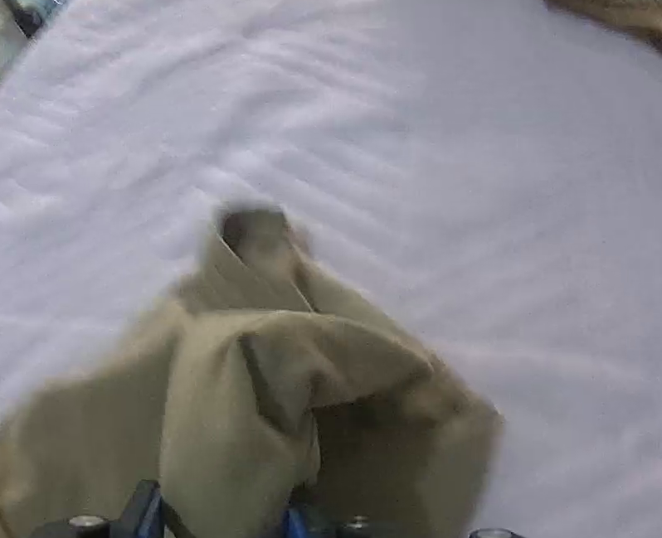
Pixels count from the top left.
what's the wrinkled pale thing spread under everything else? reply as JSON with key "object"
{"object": "white fabric sheet"}

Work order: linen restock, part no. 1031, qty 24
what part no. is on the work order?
1031

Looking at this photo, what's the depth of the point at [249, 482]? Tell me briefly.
The point at [249, 482] sits about 12.3 centimetres away.

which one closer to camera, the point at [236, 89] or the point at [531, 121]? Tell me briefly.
Looks like the point at [531, 121].

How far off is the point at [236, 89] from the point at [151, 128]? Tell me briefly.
The distance is about 6.7 centimetres.

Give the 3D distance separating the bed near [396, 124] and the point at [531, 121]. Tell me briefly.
My estimate is 8.1 centimetres.

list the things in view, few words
khaki cloth, white sheet, gripper parts, brown item at corner

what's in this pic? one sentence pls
A wrist or gripper camera looks down at a crumpled olive-khaki cloth item on a white, slightly wrinkled fabric surface, with dark gripper parts at the bottom edge.

